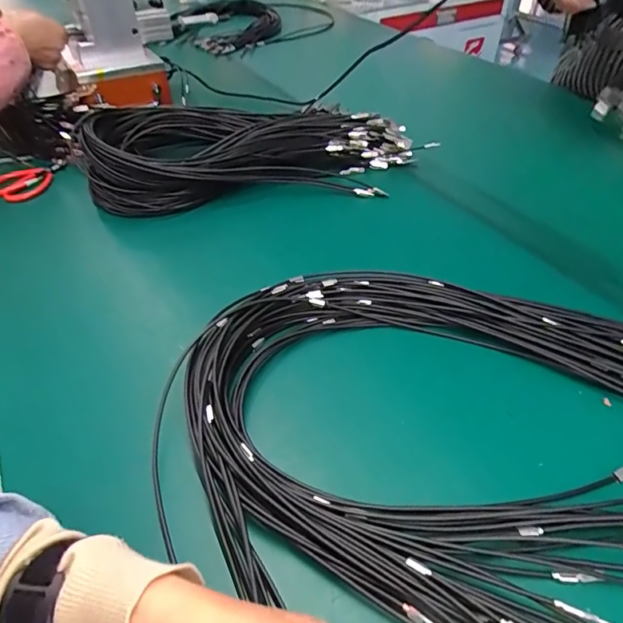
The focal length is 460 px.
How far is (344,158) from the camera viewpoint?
744mm

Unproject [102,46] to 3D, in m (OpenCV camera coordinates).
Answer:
(-0.360, -0.457, 0.791)

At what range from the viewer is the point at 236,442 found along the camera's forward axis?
37.0 cm

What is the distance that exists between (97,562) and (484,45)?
2261mm

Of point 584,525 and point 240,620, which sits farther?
point 584,525

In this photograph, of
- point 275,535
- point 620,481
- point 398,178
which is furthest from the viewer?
point 398,178

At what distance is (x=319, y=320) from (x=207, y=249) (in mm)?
280

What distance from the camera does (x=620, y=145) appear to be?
2.757ft

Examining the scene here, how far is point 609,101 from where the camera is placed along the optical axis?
826mm

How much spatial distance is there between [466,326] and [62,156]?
0.70 meters

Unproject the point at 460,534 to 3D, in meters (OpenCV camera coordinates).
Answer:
(0.109, 0.163, 0.336)

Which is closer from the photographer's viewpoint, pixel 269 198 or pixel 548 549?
pixel 548 549

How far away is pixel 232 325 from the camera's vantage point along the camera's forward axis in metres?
0.45

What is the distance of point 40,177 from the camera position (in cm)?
73.9

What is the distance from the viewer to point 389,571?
0.31m

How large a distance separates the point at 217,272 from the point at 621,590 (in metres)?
0.62

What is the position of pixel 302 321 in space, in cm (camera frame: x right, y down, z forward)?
(-1.0, 1.1, 50.0)

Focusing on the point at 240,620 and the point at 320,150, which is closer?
the point at 240,620

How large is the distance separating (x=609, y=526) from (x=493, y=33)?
2118mm

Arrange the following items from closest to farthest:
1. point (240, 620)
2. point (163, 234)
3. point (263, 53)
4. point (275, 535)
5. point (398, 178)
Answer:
point (240, 620), point (275, 535), point (163, 234), point (398, 178), point (263, 53)

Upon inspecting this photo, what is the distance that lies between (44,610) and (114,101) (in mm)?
842

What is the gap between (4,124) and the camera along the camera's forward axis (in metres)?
0.83

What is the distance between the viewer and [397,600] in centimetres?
30.0
